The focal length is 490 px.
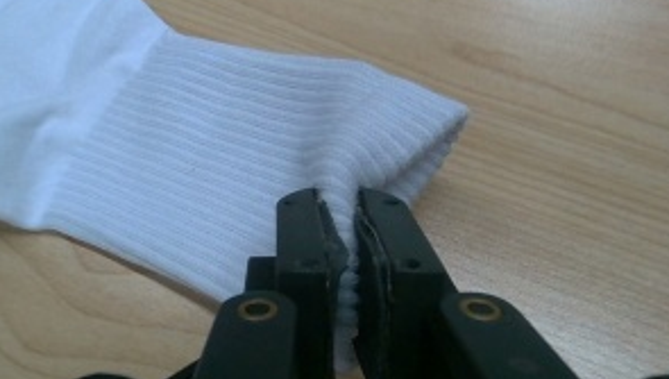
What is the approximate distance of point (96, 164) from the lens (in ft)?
0.468

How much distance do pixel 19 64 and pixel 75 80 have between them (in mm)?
23

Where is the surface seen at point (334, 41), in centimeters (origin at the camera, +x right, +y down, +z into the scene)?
(0.0, -4.9, 16.5)

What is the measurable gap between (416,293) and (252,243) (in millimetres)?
59

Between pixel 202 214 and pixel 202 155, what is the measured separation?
2.2 centimetres

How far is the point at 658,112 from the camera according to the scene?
0.152 m

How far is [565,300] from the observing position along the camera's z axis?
129mm

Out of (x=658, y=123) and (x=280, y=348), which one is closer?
(x=280, y=348)

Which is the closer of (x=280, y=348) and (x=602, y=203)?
(x=280, y=348)

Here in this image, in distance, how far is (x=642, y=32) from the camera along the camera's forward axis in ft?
0.538

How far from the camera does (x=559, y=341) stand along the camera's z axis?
0.125m

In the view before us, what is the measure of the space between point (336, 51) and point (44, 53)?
0.102 metres

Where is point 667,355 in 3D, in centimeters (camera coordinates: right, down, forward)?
(7.9, 4.0, 12.3)

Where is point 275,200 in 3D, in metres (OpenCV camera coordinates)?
(-0.016, 0.003, 0.135)

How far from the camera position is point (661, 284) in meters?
0.130

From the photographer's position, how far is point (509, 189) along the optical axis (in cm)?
14.2

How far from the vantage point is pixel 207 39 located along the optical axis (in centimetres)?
16.5

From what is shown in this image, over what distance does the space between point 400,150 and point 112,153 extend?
8.8cm

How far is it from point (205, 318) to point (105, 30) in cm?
10.9

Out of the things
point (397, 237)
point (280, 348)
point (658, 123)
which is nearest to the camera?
point (280, 348)

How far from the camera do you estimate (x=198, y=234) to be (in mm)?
129

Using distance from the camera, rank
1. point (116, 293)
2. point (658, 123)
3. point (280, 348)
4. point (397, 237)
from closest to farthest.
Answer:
point (280, 348) < point (397, 237) < point (116, 293) < point (658, 123)

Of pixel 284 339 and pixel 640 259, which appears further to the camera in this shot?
pixel 640 259
